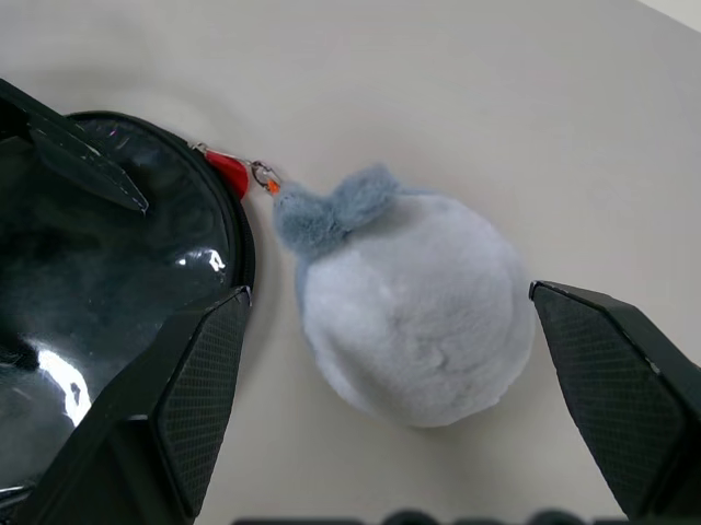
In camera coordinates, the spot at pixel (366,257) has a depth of 5.1 inches.
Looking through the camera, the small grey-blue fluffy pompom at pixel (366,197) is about 5.0 inches away.
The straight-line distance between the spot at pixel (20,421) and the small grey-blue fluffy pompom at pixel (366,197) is 6.4 inches.
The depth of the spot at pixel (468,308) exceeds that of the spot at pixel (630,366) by 2.3 inches.
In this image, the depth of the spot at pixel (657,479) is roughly 2.5 inches.
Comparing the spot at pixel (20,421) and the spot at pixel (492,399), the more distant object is the spot at pixel (20,421).
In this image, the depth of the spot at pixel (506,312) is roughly 5.1 inches.
